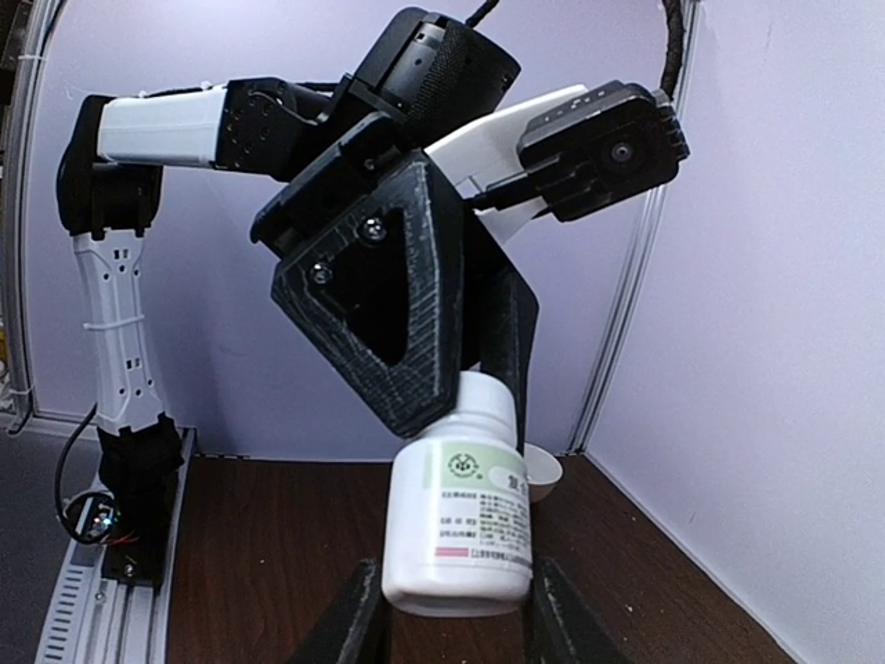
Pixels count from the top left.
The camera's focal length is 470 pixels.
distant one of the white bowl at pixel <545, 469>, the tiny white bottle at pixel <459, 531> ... the white bowl
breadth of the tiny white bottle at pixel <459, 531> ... 1.1 inches
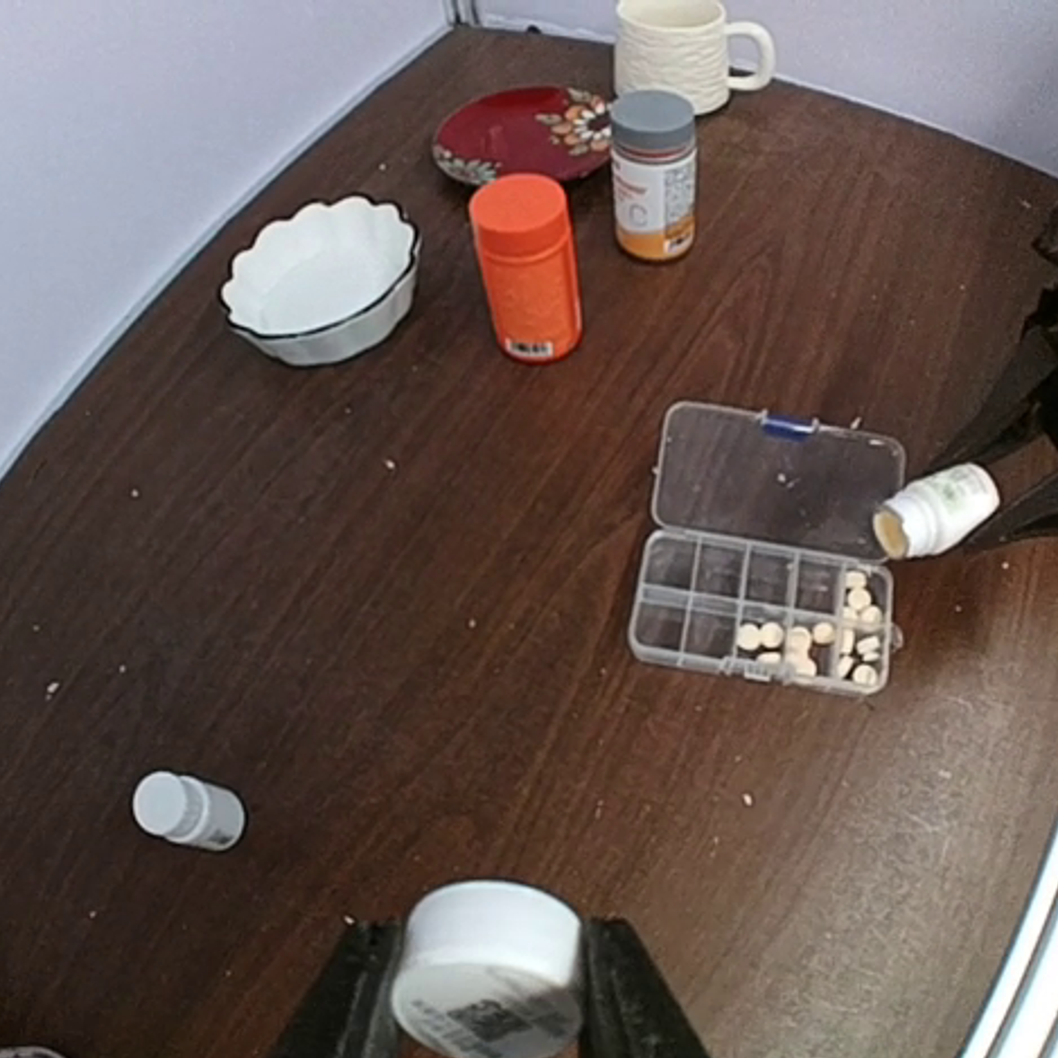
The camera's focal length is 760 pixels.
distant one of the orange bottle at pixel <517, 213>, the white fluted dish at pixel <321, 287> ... the white fluted dish
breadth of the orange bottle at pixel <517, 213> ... 2.0 inches
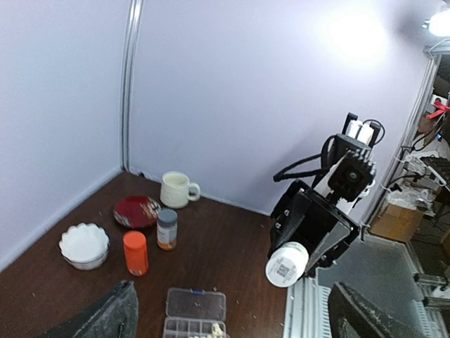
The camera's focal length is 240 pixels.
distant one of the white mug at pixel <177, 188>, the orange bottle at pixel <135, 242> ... the white mug
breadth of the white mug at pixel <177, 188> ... 5.2 inches
